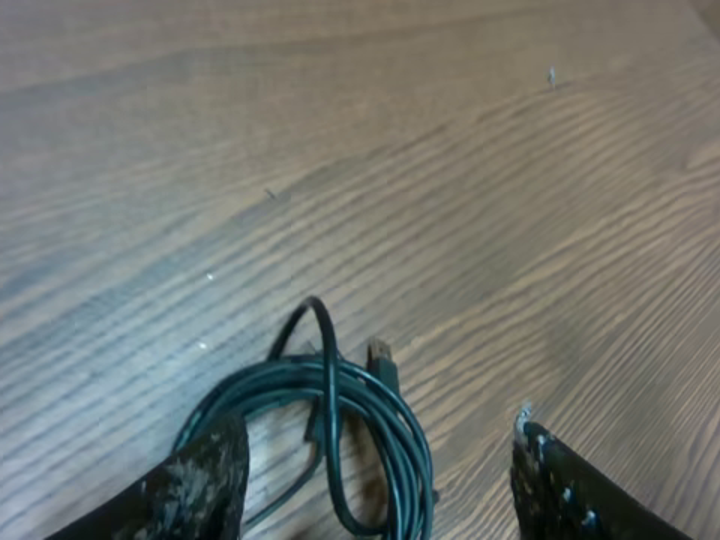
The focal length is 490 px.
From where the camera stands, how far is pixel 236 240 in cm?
26.5

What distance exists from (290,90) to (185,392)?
0.645ft

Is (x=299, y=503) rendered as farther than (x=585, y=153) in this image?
No

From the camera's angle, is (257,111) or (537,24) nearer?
(257,111)

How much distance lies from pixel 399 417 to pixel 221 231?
13.4 cm

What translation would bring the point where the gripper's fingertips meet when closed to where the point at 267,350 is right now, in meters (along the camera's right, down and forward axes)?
(-0.051, 0.007, 0.154)

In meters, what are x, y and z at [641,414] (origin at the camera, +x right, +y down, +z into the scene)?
(0.191, 0.098, 0.317)

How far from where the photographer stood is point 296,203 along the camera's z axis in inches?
11.29

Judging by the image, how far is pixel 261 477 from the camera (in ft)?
0.739

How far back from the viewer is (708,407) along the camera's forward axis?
0.342 m

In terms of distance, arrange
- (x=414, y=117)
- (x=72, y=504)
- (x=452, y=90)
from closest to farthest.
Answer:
1. (x=72, y=504)
2. (x=414, y=117)
3. (x=452, y=90)

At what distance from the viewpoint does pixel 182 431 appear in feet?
0.715

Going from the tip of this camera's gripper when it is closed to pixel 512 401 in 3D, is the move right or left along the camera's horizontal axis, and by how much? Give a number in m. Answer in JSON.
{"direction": "right", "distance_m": 0.087}

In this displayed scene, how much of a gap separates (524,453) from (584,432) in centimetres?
24.7

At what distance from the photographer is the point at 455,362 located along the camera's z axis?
0.283 m

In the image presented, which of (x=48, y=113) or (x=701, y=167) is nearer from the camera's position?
(x=48, y=113)

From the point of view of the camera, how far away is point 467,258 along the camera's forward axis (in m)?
0.315

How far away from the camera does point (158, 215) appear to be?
25.6 cm

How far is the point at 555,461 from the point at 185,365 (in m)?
0.195

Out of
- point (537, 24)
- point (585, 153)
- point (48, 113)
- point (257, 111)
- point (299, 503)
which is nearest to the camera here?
point (299, 503)

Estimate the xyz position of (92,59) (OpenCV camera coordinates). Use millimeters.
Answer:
(-148, -117, 276)

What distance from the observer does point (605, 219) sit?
0.381 metres

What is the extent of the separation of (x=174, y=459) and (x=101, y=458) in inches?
6.43

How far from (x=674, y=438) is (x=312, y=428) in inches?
10.02

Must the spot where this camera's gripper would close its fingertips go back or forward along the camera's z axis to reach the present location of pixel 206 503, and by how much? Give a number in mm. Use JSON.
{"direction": "back", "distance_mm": 19}

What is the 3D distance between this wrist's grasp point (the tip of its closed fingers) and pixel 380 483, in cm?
16.5

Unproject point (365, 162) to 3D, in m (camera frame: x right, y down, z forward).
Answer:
(0.004, -0.069, 0.316)
